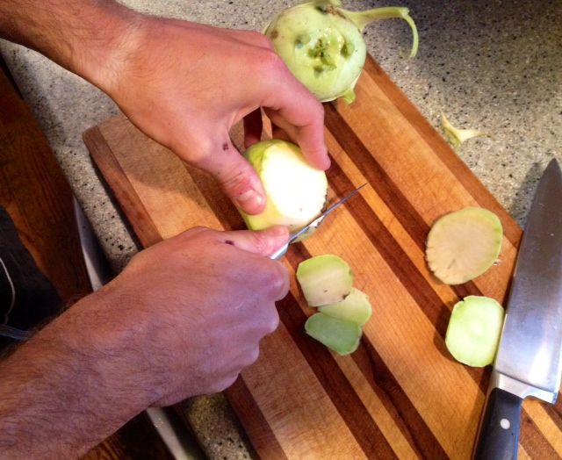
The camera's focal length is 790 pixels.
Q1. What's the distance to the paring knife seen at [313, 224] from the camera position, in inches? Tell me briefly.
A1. Along the camera's viewing axis, the paring knife seen at [313, 224] is 21.4 inches out.

